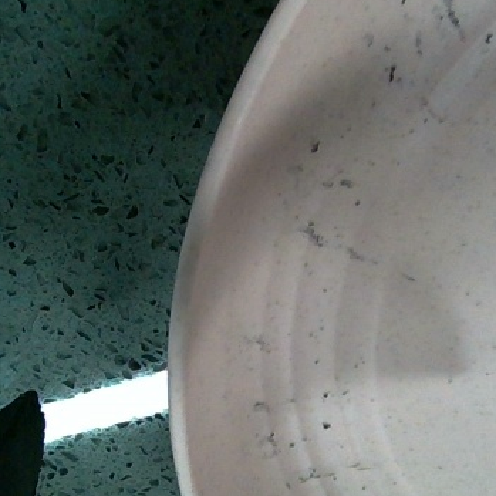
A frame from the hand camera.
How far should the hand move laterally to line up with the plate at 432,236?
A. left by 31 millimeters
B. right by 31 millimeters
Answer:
B.
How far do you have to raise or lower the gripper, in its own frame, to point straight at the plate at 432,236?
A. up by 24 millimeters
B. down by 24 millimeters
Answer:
A.
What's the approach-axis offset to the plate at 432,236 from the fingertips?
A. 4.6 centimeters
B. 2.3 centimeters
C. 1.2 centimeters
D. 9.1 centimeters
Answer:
B.
